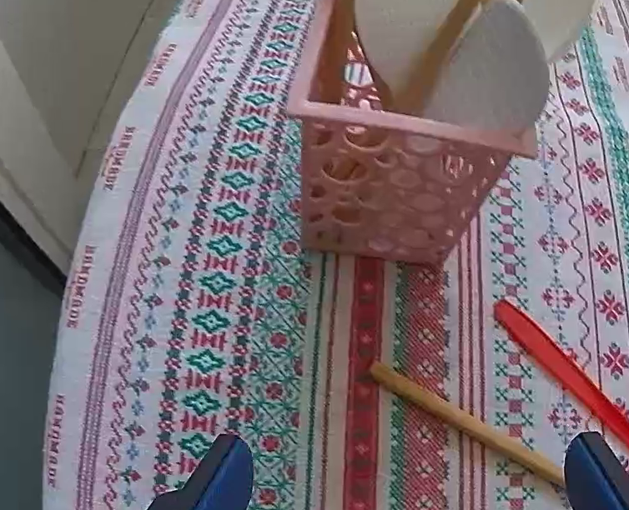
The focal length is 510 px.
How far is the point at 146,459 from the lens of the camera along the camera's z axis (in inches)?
7.84

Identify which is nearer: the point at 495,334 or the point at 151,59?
the point at 495,334

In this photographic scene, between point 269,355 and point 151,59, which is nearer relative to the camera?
point 269,355

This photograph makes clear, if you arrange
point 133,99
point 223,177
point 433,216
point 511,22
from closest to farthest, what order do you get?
point 511,22 → point 433,216 → point 223,177 → point 133,99

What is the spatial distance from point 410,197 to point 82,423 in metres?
0.17

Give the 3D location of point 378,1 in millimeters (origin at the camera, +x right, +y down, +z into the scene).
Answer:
(19, -91, 167)

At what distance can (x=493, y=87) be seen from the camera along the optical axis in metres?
0.15

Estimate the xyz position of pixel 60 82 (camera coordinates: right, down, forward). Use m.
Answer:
(-0.328, -0.220, 0.569)

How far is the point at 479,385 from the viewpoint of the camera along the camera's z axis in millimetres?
217

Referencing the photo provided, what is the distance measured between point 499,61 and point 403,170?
1.98 inches

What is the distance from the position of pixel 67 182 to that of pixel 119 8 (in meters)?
0.45

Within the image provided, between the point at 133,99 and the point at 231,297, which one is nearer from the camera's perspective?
the point at 231,297

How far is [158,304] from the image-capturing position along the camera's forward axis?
0.23 metres

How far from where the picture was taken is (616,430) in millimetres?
205

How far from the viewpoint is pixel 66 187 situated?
390mm

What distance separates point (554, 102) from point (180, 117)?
0.760 feet

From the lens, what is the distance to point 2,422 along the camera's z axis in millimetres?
312

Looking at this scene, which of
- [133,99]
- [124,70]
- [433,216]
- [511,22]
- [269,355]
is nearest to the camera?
[511,22]

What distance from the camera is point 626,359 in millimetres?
222

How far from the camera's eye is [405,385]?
21.1 centimetres

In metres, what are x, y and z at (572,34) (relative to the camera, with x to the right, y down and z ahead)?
(0.079, -0.074, 0.139)

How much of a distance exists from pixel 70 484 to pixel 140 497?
34mm

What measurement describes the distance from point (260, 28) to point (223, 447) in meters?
0.29
